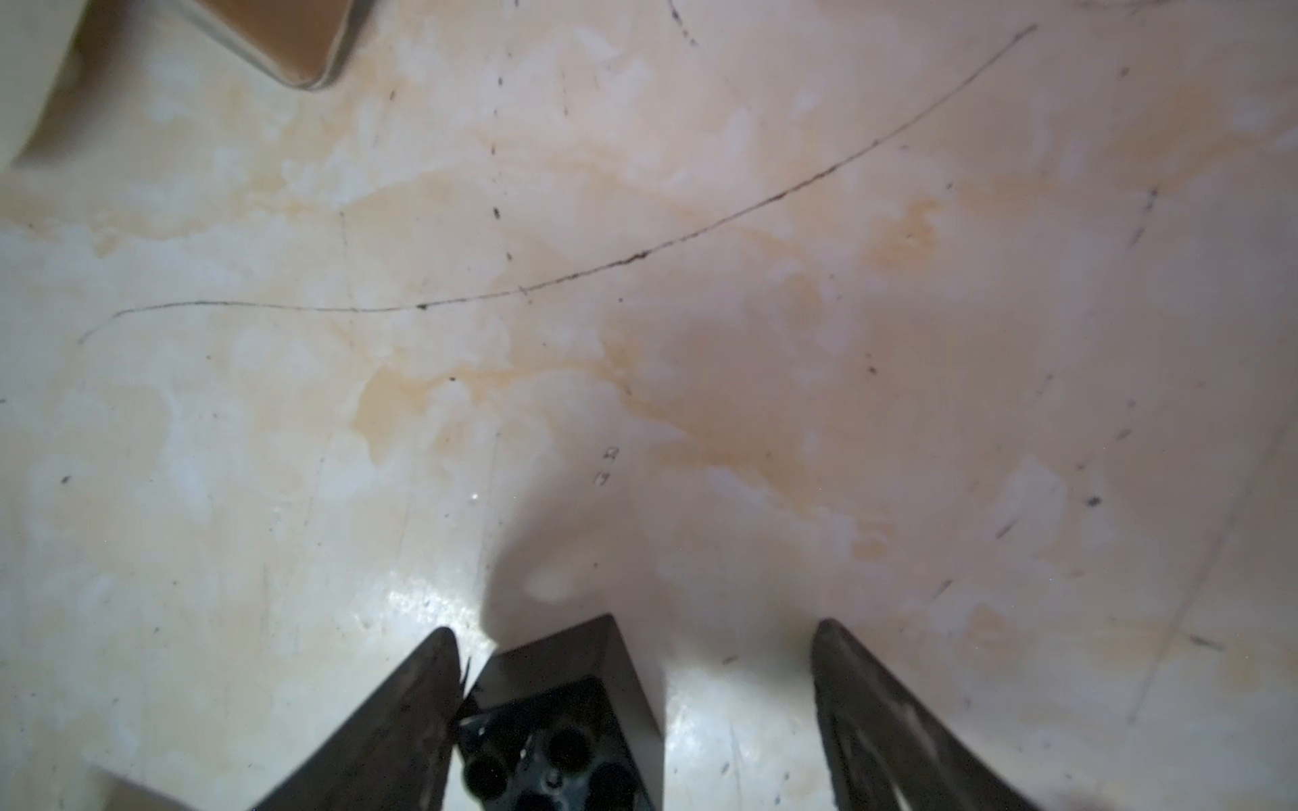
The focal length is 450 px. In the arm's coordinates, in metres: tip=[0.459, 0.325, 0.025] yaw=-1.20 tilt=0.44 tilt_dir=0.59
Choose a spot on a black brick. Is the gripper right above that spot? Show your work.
Black brick: pixel (562, 724)
Going straight down, the gripper lands at: (637, 648)
Error right in the image: about -0.012 m
Error up in the image: about -0.004 m
Image right, in the arm's axes = (cos(yaw), sin(yaw)) = (cos(-1.20), sin(-1.20)) = (0.362, -0.932)
Image up, in the arm's axes = (-sin(yaw), cos(yaw)) = (0.932, 0.362)
Move = error right * image right + error up * image up = -0.012 * (0.362, -0.932) + (-0.004) * (0.932, 0.362) = (-0.008, 0.010) m
Goal = tip + move = (0.459, 0.325) + (-0.008, 0.010) = (0.451, 0.335) m
Distance to move = sqrt((-0.008)^2 + 0.010^2) = 0.013 m
Lined up (within 0.02 m)? 0.013 < 0.02, so yes
